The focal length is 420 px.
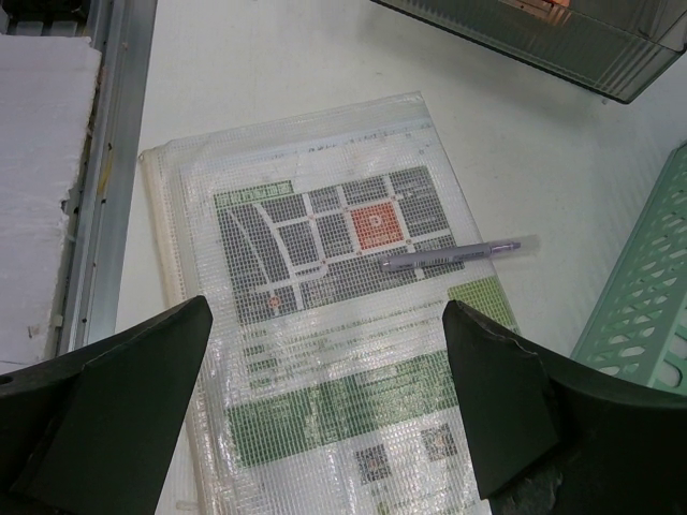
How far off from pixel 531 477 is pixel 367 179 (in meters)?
0.275

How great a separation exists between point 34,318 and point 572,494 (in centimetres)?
33.3

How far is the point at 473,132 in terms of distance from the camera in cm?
35.8

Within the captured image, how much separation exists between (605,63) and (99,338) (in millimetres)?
401

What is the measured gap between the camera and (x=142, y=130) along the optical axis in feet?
1.131

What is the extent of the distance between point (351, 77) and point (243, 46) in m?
0.103

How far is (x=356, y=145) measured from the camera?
0.346 metres

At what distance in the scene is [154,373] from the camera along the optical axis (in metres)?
0.108

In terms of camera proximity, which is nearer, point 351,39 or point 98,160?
point 98,160

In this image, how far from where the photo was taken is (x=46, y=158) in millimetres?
330

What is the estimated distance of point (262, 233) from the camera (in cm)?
31.7

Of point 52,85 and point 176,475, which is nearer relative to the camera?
point 176,475

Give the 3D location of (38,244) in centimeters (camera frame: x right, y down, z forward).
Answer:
(-22.5, -1.5, 30.6)

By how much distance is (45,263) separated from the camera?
0.988 ft

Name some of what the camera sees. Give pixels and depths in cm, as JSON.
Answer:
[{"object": "purple pen", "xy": [451, 255], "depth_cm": 30.6}]

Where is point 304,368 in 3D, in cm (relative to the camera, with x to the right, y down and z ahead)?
(-2.7, 7.1, 28.4)

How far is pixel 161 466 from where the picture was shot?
11.3 cm

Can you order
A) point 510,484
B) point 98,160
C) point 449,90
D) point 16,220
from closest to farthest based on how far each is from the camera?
point 510,484 → point 16,220 → point 98,160 → point 449,90
